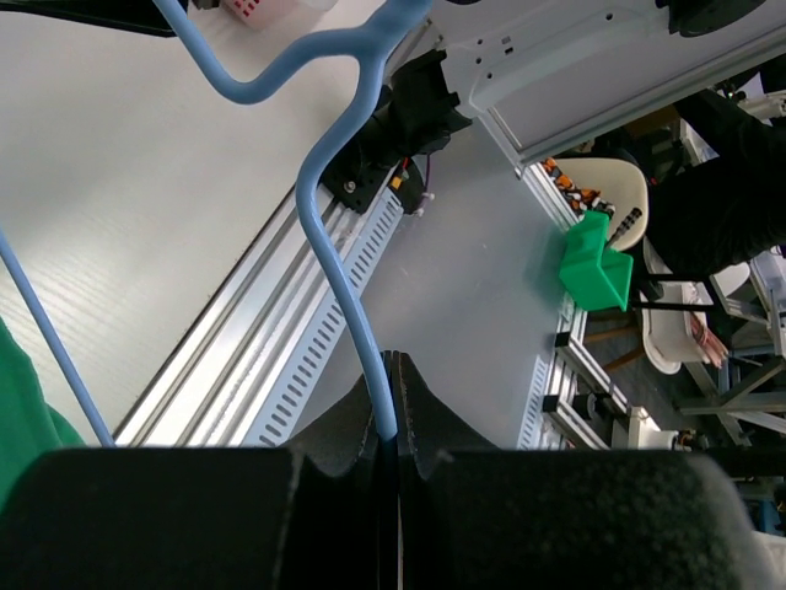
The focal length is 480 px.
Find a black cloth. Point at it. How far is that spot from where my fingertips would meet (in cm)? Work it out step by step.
Where the fingertips would meet: pixel (390, 358), depth ≈ 14.9 cm
Black cloth: pixel (719, 214), depth ≈ 159.9 cm
Forward = object depth − fingertip depth = 159.9 − 14.9 = 145.0 cm
Right of the fingertips ≈ 108.7 cm
Down from the fingertips ≈ -31.3 cm
Straight-line distance = √(forward² + right² + down²) = √(145.0² + 108.7² + (-31.3)²) = 183.9 cm
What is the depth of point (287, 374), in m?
0.47
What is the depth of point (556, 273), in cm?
91.2
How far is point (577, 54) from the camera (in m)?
0.43
